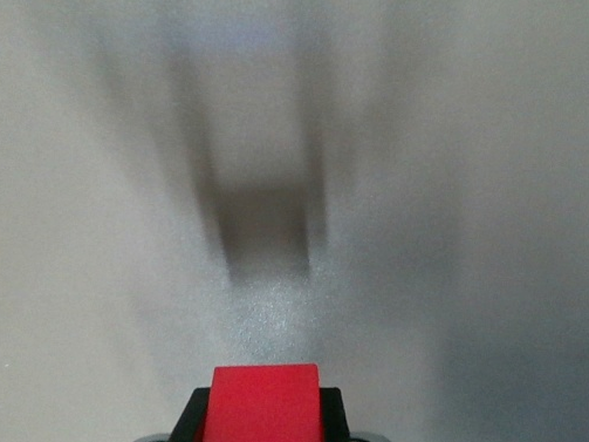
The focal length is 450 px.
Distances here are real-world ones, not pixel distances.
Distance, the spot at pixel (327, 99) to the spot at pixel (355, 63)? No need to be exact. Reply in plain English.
About 16 mm.
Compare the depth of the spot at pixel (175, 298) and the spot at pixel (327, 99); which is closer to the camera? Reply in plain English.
Going with the spot at pixel (327, 99).
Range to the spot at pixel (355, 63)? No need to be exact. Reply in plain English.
Approximately 164 mm.
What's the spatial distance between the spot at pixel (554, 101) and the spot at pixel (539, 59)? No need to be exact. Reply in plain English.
Just about 18 mm.
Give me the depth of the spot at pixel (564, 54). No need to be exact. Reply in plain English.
Around 167 mm.
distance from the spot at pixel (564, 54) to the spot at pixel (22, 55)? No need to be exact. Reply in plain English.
roughly 191 mm
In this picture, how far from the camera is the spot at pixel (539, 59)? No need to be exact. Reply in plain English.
Approximately 167 mm.
